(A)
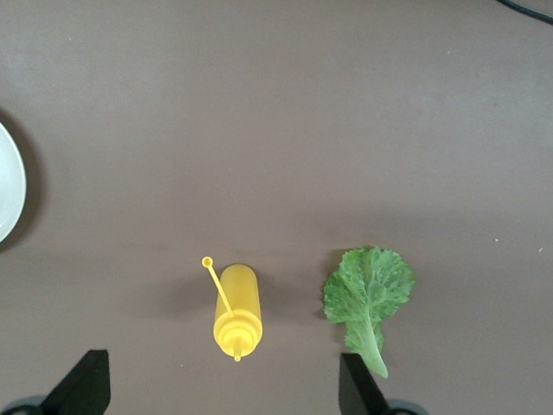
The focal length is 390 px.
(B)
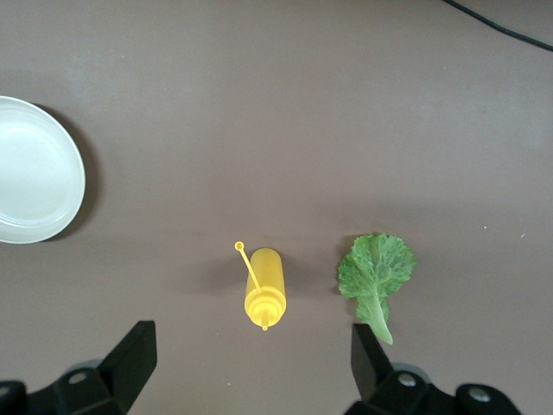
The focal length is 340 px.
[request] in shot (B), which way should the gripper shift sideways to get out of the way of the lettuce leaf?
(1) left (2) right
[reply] (1)
